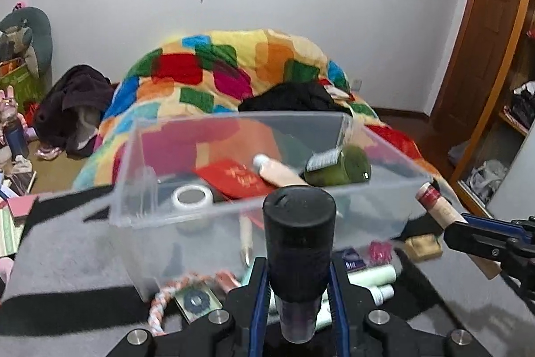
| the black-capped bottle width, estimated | 2.4 cm |
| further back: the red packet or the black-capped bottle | The red packet |
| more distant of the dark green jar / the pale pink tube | The pale pink tube |
